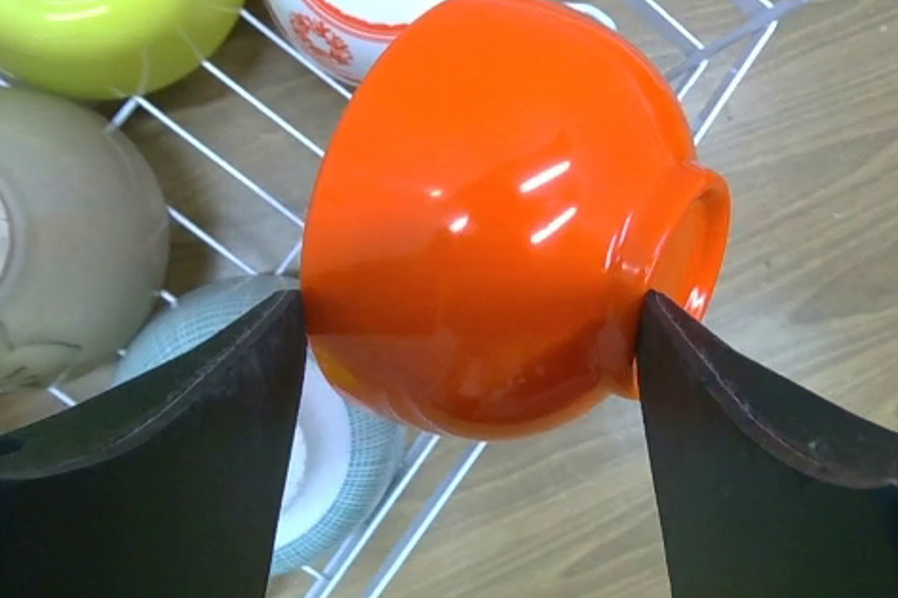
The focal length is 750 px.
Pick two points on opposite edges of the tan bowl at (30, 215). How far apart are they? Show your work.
Physical size: about 10.2 cm
Endpoints: (30, 92), (30, 389)
Size in pixels = 389 - 92 = 297 px
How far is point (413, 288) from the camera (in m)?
0.131
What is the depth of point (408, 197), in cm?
13.2
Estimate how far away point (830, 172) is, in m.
0.381
